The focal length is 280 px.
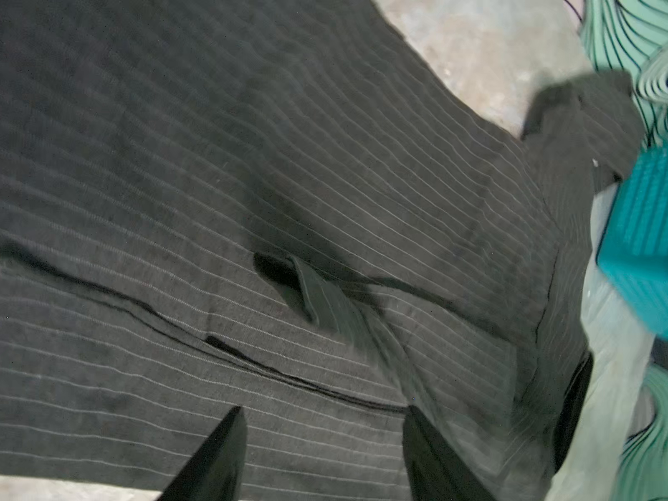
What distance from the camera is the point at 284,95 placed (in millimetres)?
209

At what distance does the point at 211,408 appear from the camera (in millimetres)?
192

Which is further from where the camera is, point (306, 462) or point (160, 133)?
point (306, 462)

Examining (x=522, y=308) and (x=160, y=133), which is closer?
(x=160, y=133)

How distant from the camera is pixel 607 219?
1.516 ft

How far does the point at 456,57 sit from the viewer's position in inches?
11.48

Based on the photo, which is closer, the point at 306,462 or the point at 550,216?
the point at 306,462

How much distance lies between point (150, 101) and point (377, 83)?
0.577 ft

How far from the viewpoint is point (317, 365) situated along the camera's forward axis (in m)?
0.230

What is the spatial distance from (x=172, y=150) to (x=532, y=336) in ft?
1.474

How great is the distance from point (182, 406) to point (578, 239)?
525 millimetres

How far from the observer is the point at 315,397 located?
9.00 inches

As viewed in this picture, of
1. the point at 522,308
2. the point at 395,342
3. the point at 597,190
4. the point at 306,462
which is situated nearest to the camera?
the point at 306,462

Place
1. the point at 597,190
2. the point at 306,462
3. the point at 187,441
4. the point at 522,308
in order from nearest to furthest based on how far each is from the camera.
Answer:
the point at 187,441 < the point at 306,462 < the point at 522,308 < the point at 597,190

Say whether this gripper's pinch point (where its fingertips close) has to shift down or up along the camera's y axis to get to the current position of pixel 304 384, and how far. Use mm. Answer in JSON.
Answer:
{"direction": "down", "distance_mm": 49}

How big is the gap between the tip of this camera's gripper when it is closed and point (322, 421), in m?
0.163

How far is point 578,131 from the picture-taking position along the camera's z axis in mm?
375

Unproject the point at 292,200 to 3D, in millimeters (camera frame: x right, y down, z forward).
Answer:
(-32, -36, 215)

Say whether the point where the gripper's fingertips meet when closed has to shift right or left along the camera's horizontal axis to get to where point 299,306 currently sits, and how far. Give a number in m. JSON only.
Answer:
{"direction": "left", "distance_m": 0.023}

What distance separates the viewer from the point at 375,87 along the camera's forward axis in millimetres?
247

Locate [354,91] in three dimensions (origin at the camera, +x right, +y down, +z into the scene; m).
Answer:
(0.016, -0.124, 0.237)

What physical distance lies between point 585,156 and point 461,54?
238mm

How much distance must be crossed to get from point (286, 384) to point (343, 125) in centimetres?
20.0

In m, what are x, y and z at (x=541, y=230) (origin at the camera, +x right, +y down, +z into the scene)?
(0.269, -0.024, 0.376)

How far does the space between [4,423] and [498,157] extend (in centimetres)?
44.9

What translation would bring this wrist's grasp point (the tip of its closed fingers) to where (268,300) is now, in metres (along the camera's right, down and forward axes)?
(-0.046, -0.017, 0.115)

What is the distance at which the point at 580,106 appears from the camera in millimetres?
366
